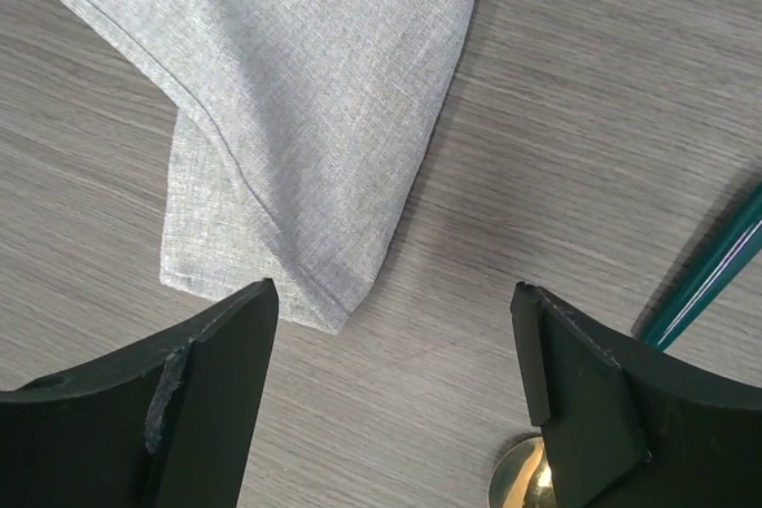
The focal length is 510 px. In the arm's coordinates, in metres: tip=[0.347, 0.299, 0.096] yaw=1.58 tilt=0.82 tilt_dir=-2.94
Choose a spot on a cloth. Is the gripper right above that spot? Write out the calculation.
Cloth: at (301, 46)
Going straight down, the gripper lands at: (435, 264)
Gap right in the picture: about -0.060 m
Gap up in the picture: about 0.097 m
Picture right, in the arm's axes = (cos(yaw), sin(yaw)) = (cos(1.58), sin(1.58)) = (-0.009, 1.000)
Picture up, in the arm's axes = (-sin(yaw), cos(yaw)) = (-1.000, -0.009)
Move = gap right * picture right + gap up * picture up = -0.060 * (-0.009, 1.000) + 0.097 * (-1.000, -0.009) = (-0.096, -0.061) m
Goal = tip + move = (0.347, 0.299) + (-0.096, -0.061) = (0.251, 0.238) m
Distance to move = sqrt((-0.096)^2 + (-0.061)^2) = 0.114 m
Lined up (within 0.02 m)? 0.114 >= 0.02, so no
